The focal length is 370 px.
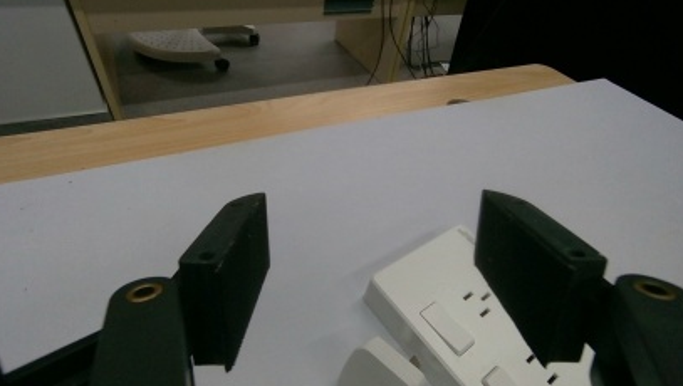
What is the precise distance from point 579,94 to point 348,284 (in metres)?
0.455

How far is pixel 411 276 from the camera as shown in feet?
0.726

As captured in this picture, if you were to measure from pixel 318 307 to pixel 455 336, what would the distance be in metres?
0.082

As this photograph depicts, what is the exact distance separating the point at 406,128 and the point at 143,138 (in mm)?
264

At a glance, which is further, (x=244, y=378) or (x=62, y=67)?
(x=62, y=67)

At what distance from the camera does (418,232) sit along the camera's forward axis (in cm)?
28.2

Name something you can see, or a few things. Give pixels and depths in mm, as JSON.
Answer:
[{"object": "plug", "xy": [381, 373], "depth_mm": 169}]

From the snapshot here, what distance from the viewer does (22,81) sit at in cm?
109.5

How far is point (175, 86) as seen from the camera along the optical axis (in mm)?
1540

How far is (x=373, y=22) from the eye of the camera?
1701 millimetres

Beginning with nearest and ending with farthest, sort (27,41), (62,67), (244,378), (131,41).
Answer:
(244,378) → (27,41) → (62,67) → (131,41)

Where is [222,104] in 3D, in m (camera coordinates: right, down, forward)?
(-0.486, -0.359, 1.477)

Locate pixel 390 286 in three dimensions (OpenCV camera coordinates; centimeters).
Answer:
(2.8, 5.5, 21.4)

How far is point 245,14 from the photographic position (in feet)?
4.217

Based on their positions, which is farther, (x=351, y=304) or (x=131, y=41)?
(x=131, y=41)

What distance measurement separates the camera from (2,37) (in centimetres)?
100.9

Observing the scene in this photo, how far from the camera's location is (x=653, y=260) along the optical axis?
0.290m

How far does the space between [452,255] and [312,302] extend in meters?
0.094
